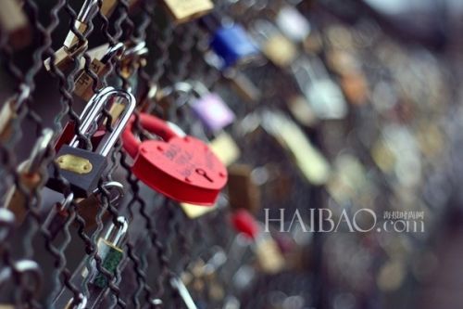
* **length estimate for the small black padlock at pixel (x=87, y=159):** 7 centimetres.
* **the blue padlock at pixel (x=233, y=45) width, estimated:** 4 centimetres.
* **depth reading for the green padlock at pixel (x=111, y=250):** 83 centimetres.
